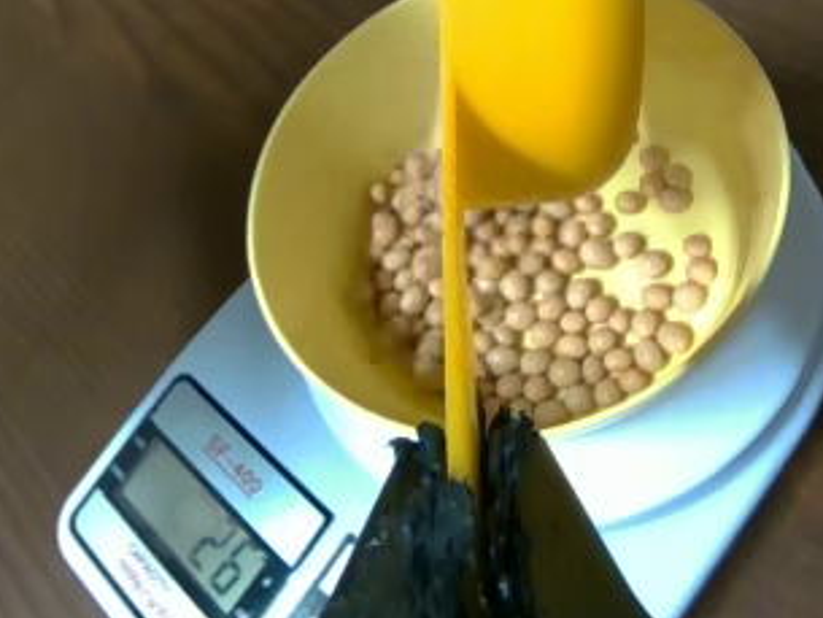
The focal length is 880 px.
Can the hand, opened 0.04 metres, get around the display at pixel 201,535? Yes
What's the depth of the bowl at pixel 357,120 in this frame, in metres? The bowl at pixel 357,120 sits about 0.231 metres away.
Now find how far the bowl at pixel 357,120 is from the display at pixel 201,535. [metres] Looks like 0.121 metres.
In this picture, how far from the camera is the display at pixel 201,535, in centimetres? The display at pixel 201,535 sits about 23.8 centimetres away.
